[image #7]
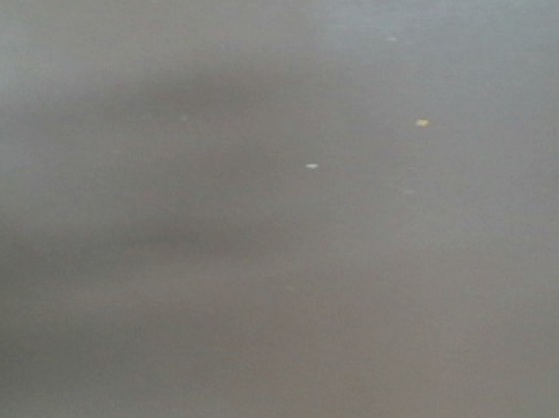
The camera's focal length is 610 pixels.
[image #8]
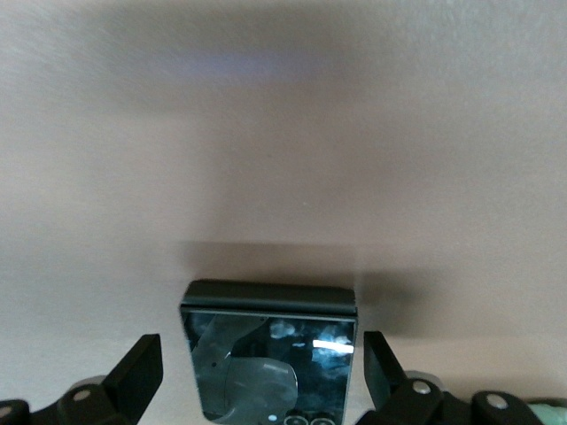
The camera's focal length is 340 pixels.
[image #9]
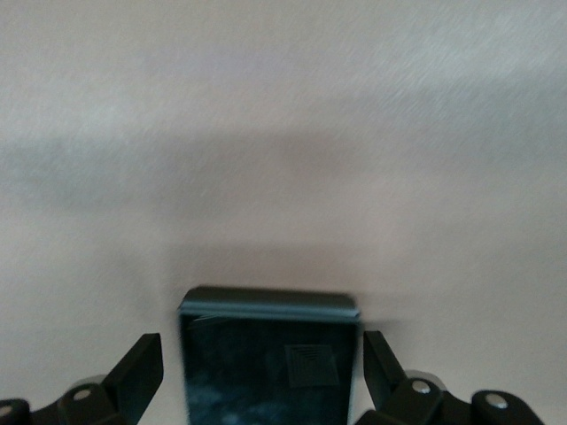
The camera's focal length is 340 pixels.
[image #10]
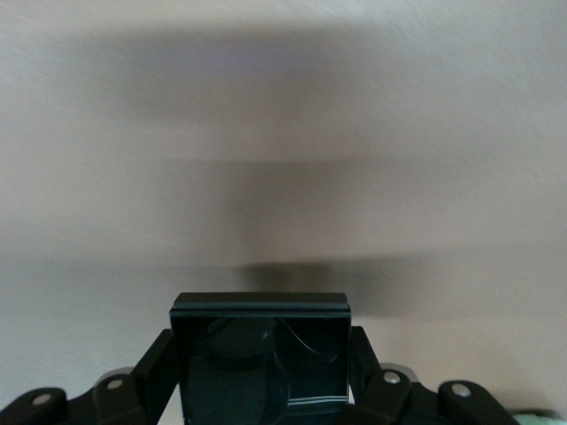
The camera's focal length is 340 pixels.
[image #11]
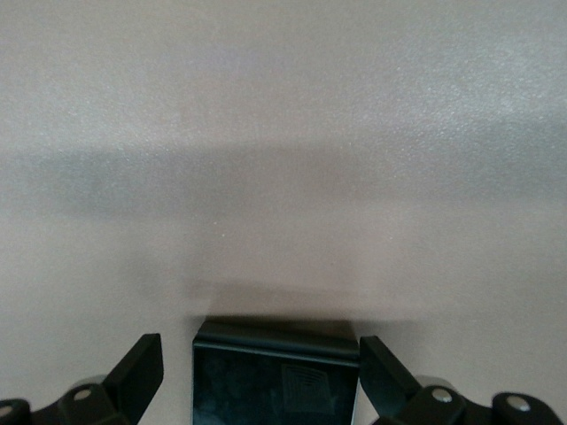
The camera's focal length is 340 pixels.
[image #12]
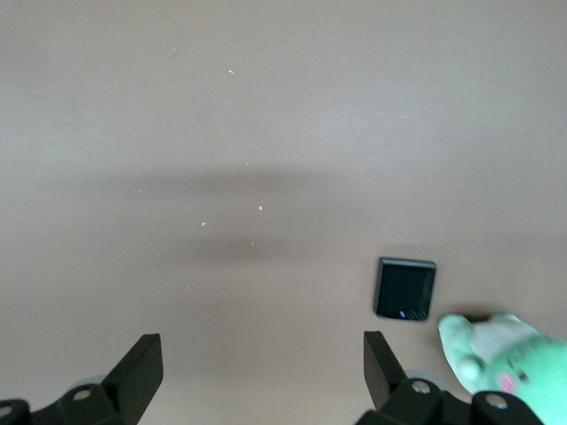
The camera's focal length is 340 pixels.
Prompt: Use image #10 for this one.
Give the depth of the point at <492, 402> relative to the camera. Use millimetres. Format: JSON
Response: {"answer_mm": 95}

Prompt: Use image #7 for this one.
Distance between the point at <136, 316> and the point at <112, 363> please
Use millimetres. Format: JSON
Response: {"answer_mm": 50}

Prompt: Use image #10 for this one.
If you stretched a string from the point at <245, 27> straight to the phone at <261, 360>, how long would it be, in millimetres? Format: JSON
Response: {"answer_mm": 126}

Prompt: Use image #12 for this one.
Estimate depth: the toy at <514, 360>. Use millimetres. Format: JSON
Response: {"answer_mm": 328}

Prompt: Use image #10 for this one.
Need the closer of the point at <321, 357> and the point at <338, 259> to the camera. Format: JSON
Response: {"answer": "point at <321, 357>"}

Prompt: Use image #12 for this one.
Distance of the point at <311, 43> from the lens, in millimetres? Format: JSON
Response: {"answer_mm": 417}

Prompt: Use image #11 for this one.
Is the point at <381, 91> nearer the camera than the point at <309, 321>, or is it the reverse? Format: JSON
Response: {"answer": "point at <381, 91>"}

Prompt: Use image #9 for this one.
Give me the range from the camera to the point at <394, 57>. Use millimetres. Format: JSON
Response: {"answer_mm": 121}

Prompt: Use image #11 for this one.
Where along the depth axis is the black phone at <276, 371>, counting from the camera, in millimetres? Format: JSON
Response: {"answer_mm": 141}

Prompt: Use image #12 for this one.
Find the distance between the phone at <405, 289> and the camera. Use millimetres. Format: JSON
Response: {"answer_mm": 453}

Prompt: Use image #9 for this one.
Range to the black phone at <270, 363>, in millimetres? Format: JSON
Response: {"answer_mm": 136}

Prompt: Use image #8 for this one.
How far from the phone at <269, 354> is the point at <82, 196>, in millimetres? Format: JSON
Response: {"answer_mm": 100}

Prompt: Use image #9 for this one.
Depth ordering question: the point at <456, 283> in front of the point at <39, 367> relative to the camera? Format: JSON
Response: {"answer": true}

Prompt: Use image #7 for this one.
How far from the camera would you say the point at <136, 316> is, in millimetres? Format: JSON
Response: {"answer_mm": 487}

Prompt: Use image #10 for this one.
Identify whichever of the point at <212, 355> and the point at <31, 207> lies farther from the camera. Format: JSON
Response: {"answer": "point at <31, 207>"}

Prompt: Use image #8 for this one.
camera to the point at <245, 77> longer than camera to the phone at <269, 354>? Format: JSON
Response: {"answer": false}

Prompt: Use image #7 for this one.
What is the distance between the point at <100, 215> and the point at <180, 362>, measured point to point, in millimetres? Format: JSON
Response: {"answer_mm": 136}

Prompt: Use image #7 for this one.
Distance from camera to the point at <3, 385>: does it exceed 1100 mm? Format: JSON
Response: {"answer": false}

